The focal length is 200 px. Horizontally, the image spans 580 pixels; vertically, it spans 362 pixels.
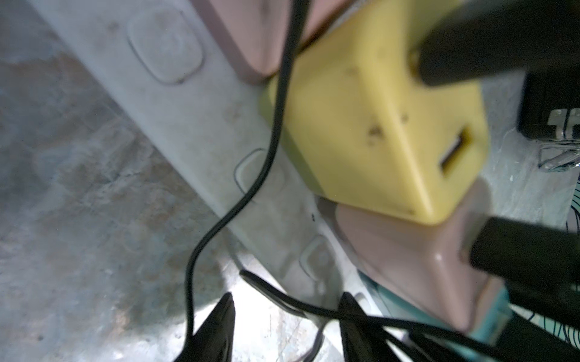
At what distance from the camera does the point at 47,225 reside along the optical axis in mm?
70

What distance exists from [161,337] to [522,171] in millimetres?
388

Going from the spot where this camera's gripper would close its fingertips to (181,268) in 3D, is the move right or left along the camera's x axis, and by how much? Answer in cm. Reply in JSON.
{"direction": "left", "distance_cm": 4.7}

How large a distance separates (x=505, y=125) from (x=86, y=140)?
0.339m

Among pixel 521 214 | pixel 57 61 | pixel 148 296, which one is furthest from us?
pixel 521 214

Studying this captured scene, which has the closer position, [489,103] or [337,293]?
[337,293]

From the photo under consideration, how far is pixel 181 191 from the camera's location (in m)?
0.087

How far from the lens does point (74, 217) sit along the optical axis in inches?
2.88

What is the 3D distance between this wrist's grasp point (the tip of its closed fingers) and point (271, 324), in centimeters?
3.4

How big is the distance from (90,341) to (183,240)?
49 mm

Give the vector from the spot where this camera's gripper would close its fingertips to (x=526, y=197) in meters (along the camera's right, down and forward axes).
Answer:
(0.313, -0.034, 0.168)

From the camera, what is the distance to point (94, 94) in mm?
71

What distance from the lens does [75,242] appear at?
0.243 feet

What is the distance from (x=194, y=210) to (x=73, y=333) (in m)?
0.061

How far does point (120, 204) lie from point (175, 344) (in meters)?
0.066

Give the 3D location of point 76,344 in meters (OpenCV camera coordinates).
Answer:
(-0.081, 0.058, 0.078)

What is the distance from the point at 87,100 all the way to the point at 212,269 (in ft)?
0.259

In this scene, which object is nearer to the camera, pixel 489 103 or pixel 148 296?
pixel 148 296

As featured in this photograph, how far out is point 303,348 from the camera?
0.424 feet

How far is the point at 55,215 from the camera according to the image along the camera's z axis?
71 mm

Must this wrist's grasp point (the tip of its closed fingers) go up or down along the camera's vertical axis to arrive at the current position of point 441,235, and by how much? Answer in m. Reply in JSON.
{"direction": "up", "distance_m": 0.040}

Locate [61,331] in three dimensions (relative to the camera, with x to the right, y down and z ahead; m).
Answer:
(-0.085, 0.052, 0.076)

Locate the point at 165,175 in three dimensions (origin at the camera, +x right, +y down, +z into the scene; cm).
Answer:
(-5.0, -0.3, 8.4)

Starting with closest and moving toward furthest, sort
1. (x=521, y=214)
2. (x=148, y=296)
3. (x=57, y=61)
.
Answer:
1. (x=57, y=61)
2. (x=148, y=296)
3. (x=521, y=214)

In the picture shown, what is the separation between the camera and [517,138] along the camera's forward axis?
0.757 ft

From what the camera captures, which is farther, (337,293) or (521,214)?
(521,214)

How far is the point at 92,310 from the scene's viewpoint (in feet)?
0.259
